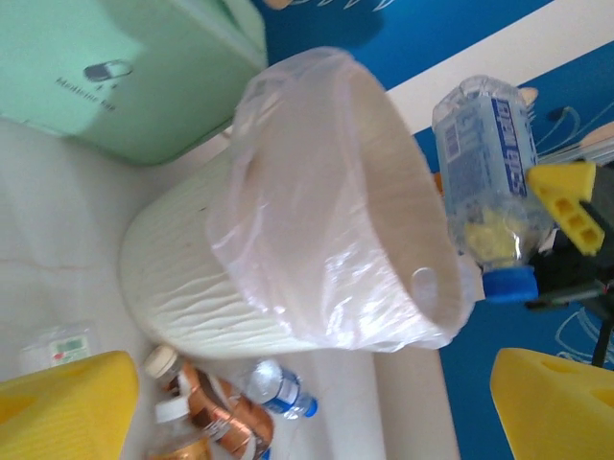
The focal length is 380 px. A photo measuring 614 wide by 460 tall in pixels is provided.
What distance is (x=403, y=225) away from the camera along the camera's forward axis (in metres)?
0.474

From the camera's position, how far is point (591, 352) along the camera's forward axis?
0.668 metres

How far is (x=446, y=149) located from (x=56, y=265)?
14.53 inches

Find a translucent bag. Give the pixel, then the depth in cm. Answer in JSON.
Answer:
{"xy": [288, 240], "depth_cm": 25.3}

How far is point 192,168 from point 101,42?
265 mm

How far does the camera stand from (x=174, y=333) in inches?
15.06

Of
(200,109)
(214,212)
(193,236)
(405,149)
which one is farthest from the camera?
(405,149)

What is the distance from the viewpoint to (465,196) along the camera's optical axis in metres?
0.274

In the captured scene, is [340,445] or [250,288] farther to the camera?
[340,445]

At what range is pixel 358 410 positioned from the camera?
71.3 cm

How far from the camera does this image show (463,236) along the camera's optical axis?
0.279 meters

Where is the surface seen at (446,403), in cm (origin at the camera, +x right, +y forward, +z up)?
(28.5, 76.8, -35.8)

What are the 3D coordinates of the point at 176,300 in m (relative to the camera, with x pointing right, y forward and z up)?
(-0.125, 0.358, -0.068)

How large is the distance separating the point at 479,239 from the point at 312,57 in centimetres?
19.9

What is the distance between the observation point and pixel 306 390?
607 mm

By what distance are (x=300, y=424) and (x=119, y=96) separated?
0.501 meters

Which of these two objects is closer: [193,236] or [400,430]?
[193,236]

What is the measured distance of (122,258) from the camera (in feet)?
1.338
